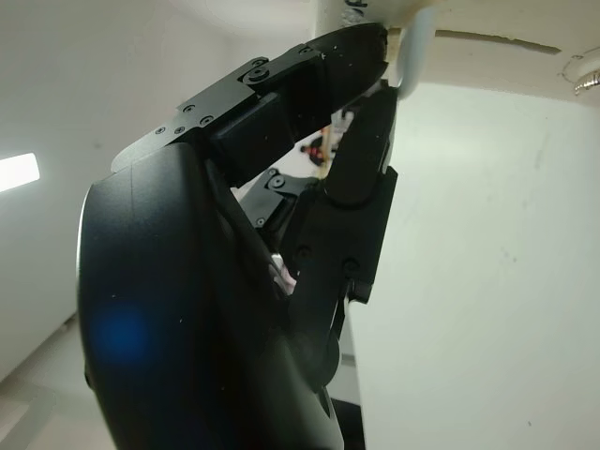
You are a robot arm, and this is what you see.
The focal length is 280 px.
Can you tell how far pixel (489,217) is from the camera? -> 24.3 cm
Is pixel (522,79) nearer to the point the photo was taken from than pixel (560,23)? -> no
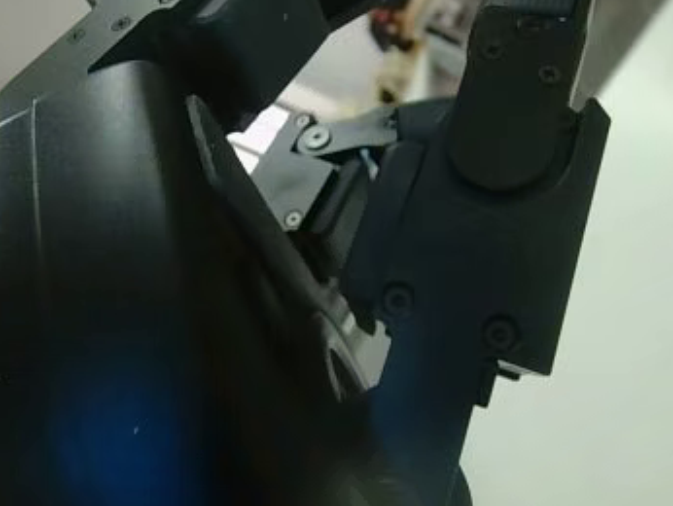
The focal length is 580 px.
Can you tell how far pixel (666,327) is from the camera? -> 39.1 cm
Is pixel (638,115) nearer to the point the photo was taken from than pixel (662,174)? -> no
